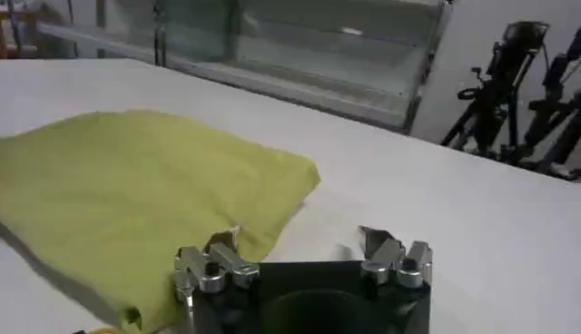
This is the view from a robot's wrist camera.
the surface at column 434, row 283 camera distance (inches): 8.6
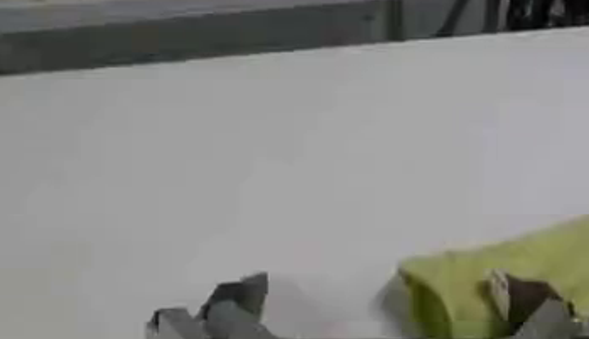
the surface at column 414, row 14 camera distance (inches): 53.8
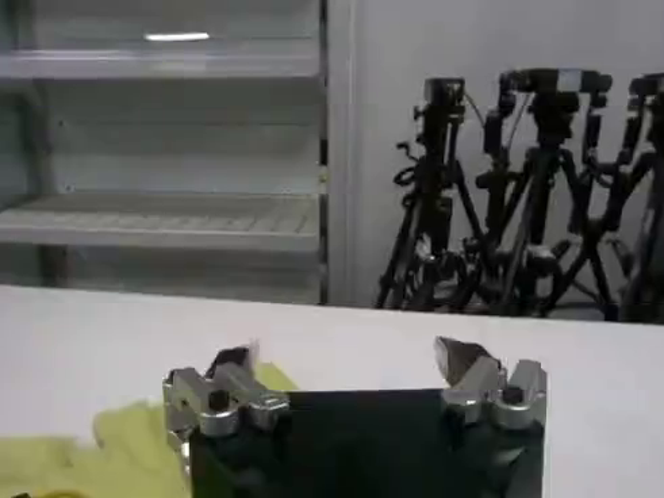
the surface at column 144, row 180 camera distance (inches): 54.6
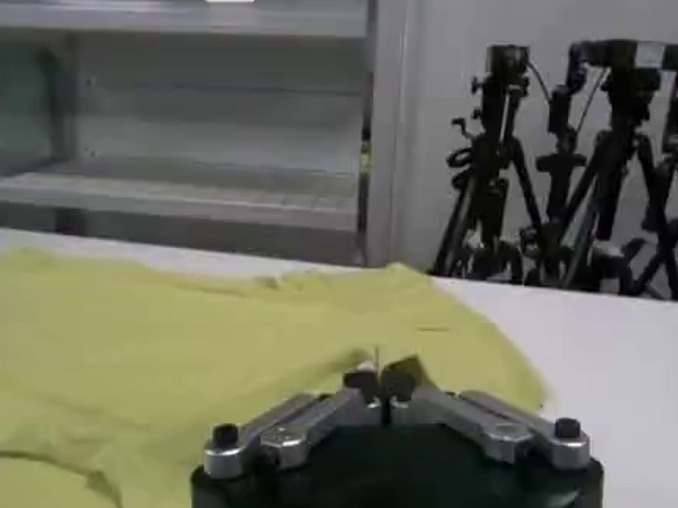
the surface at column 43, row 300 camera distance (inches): 18.7
